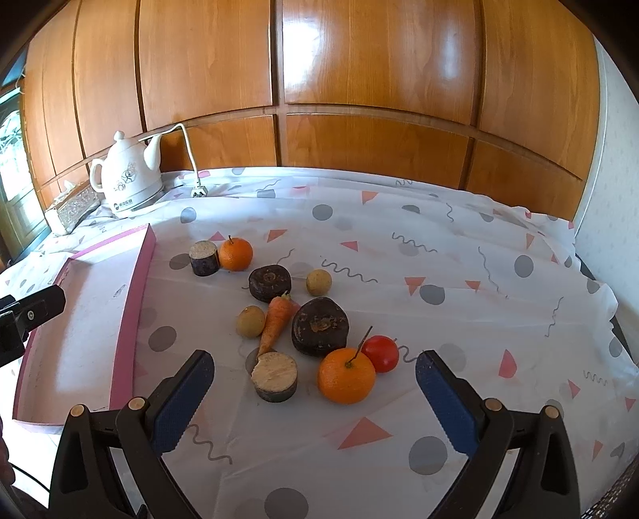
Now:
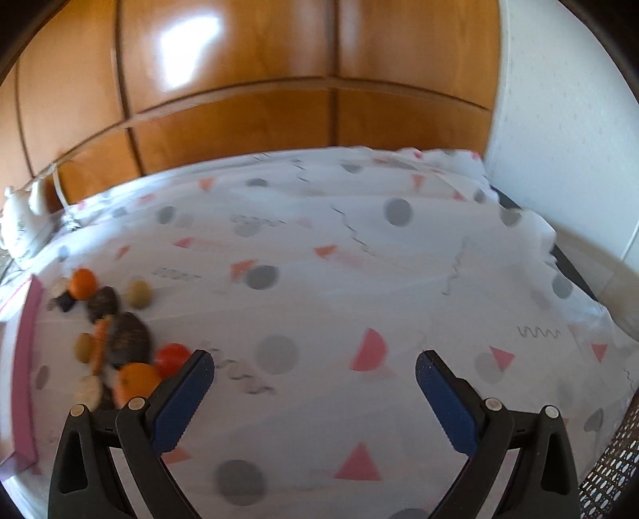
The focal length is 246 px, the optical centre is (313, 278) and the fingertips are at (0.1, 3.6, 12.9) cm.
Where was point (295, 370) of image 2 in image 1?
[465, 371]
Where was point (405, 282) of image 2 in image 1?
[524, 321]
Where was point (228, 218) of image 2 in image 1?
[388, 233]
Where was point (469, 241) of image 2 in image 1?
[564, 300]
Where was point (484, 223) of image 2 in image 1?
[576, 288]
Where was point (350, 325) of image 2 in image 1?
[495, 345]
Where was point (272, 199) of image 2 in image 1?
[426, 228]
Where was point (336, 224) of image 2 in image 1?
[478, 264]
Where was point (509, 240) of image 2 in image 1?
[588, 304]
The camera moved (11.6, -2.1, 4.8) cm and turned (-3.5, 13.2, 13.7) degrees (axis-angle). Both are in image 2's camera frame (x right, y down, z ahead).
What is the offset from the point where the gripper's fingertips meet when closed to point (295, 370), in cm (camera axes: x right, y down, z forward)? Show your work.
Same point in image 1: (465, 371)
Lens distortion: too large to triangulate
Estimated depth ≈ 15.8 cm
Right of the camera ≈ -1.2 cm
Down from the camera ≈ 6.2 cm
From the fingertips = (right, down, depth) - fingertips = (-1.2, 6.2, 15.8) - (0.1, 3.6, 12.9) = (-1.3, 2.6, 2.9) cm
Is that point where the fingertips would close? no
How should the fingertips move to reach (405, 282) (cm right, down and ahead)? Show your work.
Same point in image 1: (524, 321)
Lens distortion: too large to triangulate
Estimated depth ≈ 21.2 cm
Right of the camera ≈ 8.3 cm
Down from the camera ≈ 0.3 cm
From the fingertips = (right, down, depth) - fingertips = (8.3, 0.3, 21.2) - (0.1, 3.6, 12.9) = (8.2, -3.3, 8.3) cm
Is that point where the fingertips would close? no
